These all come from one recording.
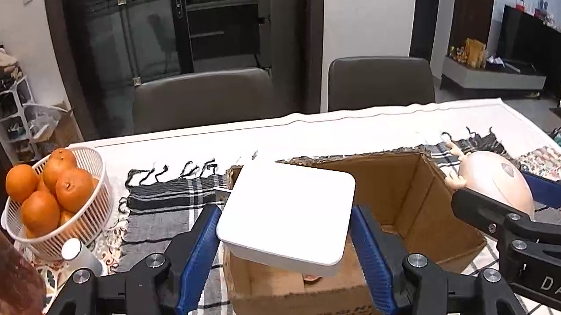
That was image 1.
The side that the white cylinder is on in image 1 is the left.
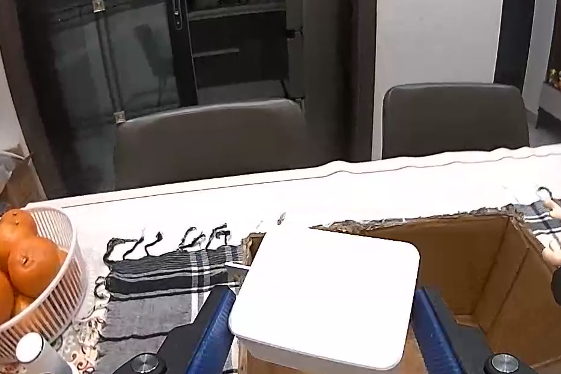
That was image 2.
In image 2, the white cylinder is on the left.
